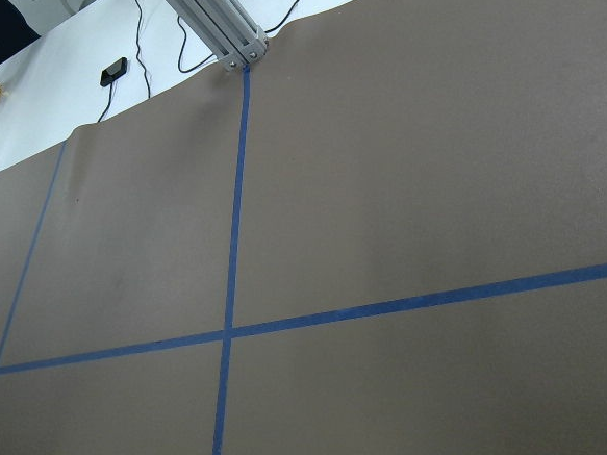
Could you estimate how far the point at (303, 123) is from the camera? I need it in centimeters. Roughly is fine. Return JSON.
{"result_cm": 54}
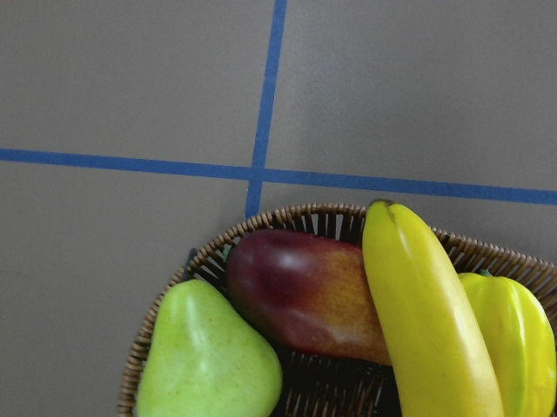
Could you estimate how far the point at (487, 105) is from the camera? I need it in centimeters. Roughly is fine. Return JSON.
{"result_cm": 30}
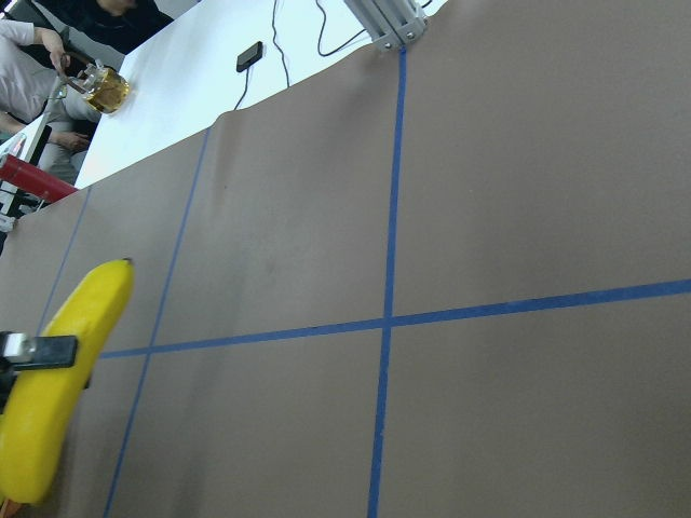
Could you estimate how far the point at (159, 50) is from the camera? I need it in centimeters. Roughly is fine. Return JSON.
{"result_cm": 150}
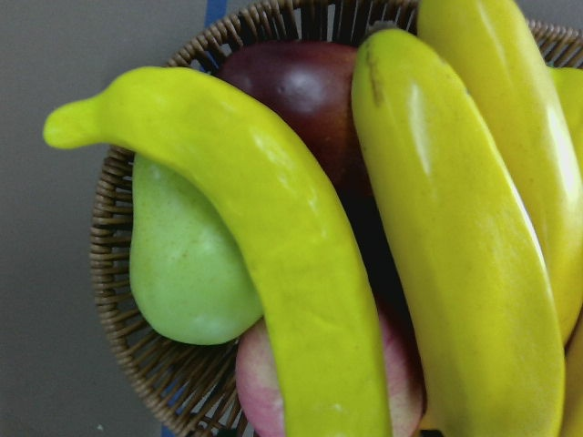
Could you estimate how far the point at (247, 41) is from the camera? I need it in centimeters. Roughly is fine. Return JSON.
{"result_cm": 18}
